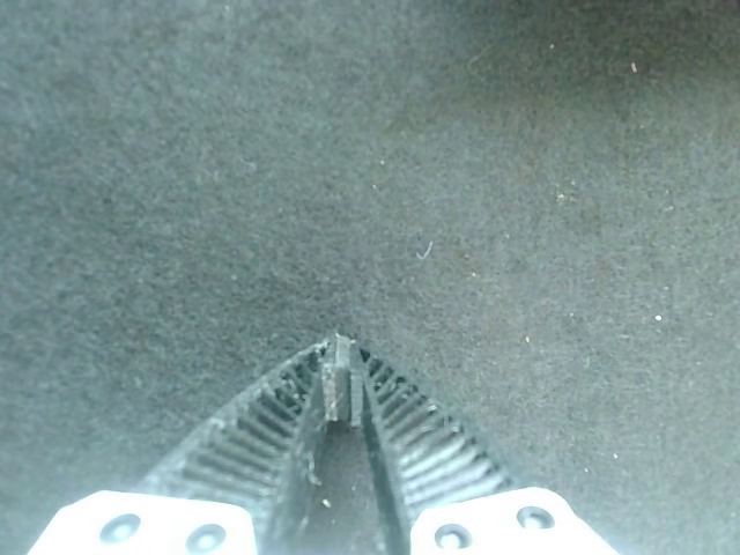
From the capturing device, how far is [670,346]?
0.489ft

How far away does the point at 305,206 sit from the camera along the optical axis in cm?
13.5

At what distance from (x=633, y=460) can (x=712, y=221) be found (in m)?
0.07

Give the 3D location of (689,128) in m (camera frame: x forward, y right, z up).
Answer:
(0.151, 0.089, 0.043)

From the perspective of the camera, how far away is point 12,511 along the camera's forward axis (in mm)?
124

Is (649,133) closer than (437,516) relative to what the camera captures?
No

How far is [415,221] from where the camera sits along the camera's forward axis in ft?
0.46

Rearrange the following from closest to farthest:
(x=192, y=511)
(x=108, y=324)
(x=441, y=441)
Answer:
(x=192, y=511) < (x=441, y=441) < (x=108, y=324)

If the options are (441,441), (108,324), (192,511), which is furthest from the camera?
(108,324)

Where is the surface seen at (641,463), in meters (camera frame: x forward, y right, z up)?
(0.147, 0.073, -0.052)

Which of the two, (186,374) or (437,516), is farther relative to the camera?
(186,374)

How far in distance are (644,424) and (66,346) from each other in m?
0.15

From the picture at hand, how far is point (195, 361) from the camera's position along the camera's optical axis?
0.432 ft

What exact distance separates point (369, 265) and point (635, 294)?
76mm

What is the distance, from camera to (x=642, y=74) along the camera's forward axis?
0.15 meters

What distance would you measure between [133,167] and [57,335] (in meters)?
0.04

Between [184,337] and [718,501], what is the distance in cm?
15.6

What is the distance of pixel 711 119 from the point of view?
15.2 centimetres

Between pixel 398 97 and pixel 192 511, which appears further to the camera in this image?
pixel 398 97

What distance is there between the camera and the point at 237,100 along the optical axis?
0.13 m

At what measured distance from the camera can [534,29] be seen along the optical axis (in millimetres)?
144

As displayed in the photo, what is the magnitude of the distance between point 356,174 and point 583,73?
0.230 ft

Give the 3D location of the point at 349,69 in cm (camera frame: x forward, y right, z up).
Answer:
(13.7, -0.8, 5.4)
